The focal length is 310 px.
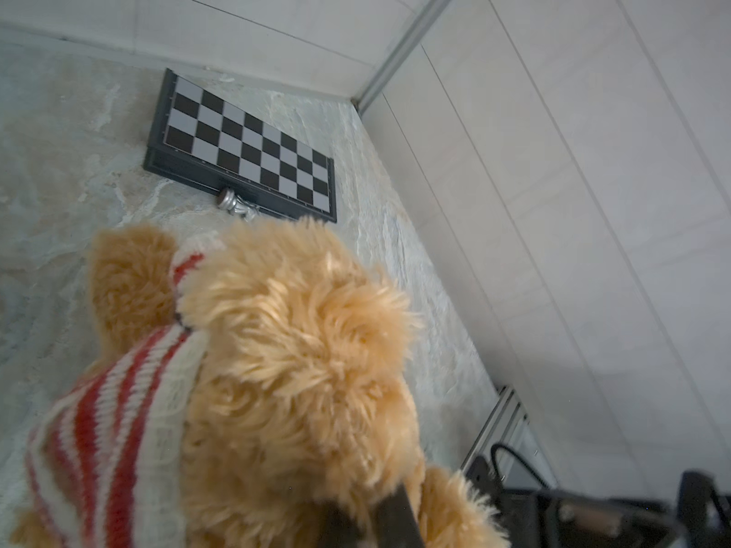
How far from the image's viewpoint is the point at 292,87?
0.626m

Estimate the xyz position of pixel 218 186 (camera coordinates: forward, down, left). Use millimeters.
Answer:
(408, -106, 192)

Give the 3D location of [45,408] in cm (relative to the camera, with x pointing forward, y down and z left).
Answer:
(24.4, 10.2, 26.0)

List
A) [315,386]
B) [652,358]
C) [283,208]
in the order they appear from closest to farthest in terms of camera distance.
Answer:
[315,386], [283,208], [652,358]

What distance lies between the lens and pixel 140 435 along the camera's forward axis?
0.073 metres

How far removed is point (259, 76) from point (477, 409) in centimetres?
72.9

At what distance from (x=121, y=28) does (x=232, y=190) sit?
0.797ft

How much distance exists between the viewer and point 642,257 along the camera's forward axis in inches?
20.52

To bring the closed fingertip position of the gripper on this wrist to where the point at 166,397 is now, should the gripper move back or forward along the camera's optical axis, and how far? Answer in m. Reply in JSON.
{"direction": "back", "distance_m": 0.017}

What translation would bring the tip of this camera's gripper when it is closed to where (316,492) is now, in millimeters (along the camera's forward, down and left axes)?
(-23, -10, 11)

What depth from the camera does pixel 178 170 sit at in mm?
384

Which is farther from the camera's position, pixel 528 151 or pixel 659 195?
pixel 528 151

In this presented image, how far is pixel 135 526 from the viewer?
0.071m

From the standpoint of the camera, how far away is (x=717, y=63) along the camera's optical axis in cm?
43.4

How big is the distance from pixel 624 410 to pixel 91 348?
33.21 inches

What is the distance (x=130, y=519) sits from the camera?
0.071m

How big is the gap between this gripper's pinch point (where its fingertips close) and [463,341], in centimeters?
61.3

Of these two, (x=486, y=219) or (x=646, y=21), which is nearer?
(x=646, y=21)

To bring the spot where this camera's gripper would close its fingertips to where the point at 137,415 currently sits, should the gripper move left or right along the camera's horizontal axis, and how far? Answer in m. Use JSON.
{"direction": "left", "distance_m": 0.056}

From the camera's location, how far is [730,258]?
46.0cm

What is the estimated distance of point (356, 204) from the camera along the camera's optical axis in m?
0.601

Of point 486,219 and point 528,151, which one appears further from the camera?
point 486,219

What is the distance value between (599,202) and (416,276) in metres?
0.344

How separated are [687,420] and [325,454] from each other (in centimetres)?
77.4

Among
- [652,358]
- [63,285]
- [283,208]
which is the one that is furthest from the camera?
[652,358]

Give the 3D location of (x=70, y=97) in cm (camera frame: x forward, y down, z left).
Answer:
(35.2, -18.2, 32.6)

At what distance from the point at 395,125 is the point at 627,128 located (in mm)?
445
